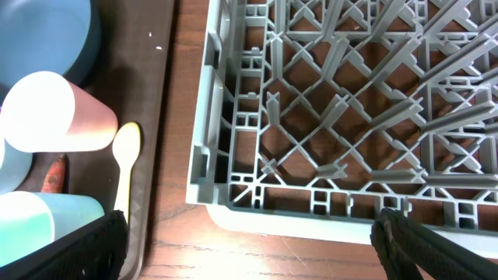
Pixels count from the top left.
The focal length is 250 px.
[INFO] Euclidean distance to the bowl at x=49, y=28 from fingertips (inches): 16.3
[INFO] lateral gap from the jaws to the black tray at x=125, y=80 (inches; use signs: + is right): -6.1
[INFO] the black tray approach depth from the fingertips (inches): 9.8
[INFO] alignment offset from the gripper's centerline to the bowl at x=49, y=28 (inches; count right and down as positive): (-10.8, -2.6)
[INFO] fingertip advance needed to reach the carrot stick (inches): 6.5
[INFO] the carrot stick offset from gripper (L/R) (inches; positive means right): -8.8
